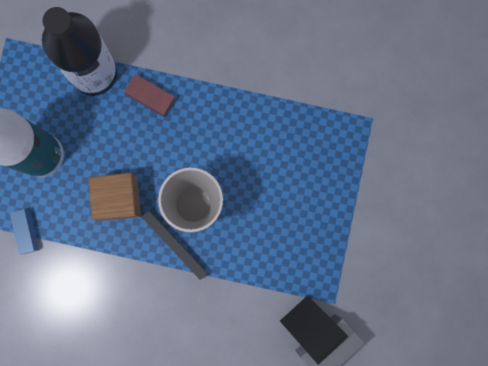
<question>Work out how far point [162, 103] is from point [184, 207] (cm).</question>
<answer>14.8 centimeters.</answer>
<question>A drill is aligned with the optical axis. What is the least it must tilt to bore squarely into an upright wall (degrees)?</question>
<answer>83 deg.</answer>
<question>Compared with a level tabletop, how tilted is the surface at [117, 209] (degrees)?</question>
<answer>0 deg.</answer>
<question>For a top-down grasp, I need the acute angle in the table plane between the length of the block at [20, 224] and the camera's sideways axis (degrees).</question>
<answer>76 deg.</answer>
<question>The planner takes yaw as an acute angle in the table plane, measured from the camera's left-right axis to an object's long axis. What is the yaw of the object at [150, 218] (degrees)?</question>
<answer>47 deg.</answer>
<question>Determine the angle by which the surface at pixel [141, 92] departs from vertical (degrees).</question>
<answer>90 deg.</answer>
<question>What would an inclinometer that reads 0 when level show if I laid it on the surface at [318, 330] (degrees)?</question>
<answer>46 deg.</answer>
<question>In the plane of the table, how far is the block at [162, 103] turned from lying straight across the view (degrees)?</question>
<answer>30 deg.</answer>
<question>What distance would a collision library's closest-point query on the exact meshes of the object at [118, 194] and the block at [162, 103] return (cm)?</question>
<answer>9.3 centimeters.</answer>
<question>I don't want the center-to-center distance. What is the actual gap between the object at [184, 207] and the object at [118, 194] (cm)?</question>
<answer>4.1 centimeters.</answer>
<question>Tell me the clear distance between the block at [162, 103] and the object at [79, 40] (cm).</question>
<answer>2.3 centimeters.</answer>
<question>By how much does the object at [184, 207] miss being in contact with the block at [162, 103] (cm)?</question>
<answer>10.1 centimeters.</answer>
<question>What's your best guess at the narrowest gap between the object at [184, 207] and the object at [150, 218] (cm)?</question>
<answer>2.1 centimeters.</answer>
